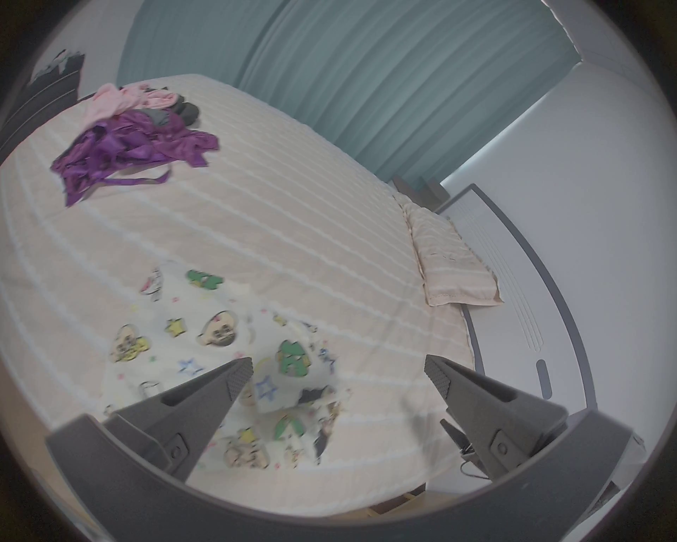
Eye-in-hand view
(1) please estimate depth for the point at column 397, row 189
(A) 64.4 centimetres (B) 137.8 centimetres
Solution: (B)
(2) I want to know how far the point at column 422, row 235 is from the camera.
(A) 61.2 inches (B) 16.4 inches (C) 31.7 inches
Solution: (C)
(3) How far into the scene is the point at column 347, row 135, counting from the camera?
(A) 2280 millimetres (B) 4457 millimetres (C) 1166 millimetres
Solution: (C)
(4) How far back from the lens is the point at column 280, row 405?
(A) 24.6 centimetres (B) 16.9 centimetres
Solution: (B)
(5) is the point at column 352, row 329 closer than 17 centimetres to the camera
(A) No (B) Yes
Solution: (A)
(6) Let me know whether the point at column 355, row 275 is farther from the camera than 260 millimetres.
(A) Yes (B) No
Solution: (A)
